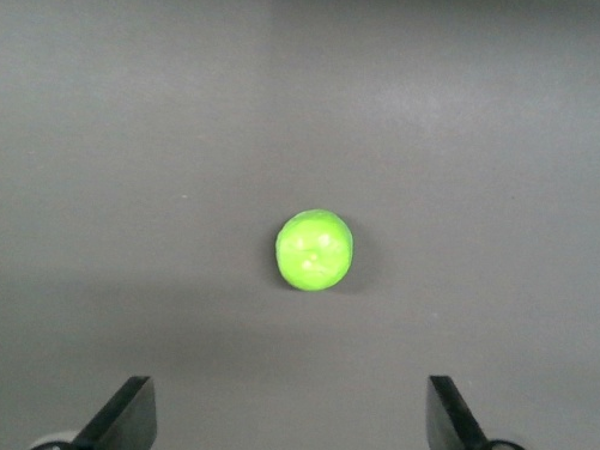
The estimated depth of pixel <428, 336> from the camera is 49.3 cm.
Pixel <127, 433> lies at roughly 13.2 cm from the camera.
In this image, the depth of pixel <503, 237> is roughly 47.6 cm.
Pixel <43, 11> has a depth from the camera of 47.0 cm.
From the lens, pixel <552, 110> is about 45.8 cm away.
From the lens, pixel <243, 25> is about 46.2 cm away.
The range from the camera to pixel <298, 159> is 47.6 cm.
